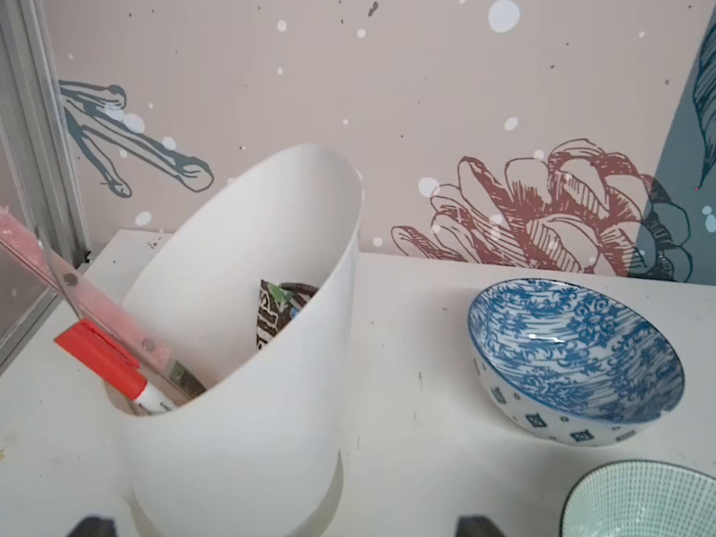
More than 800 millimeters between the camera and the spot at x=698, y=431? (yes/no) no
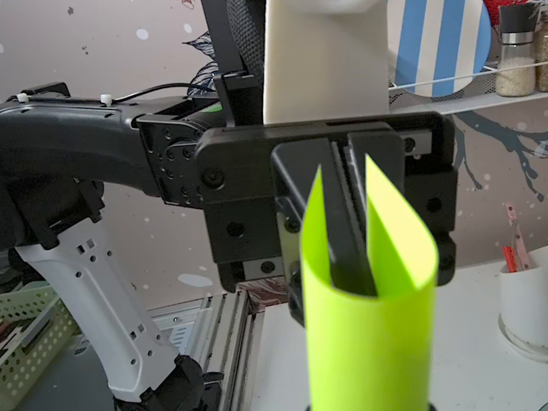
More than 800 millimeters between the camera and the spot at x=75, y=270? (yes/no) no
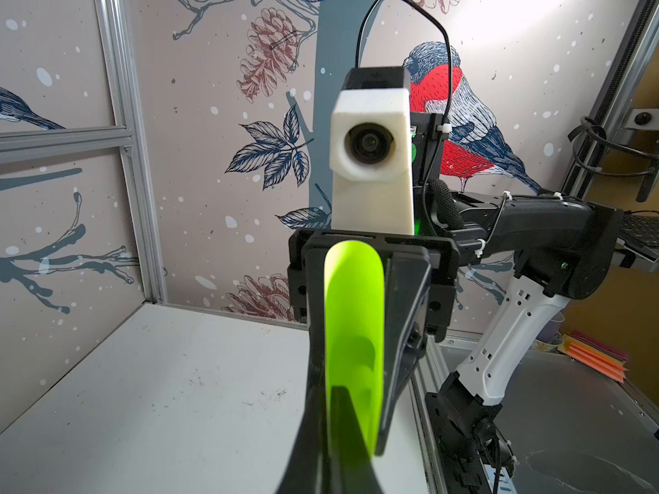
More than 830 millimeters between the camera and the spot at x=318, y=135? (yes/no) no
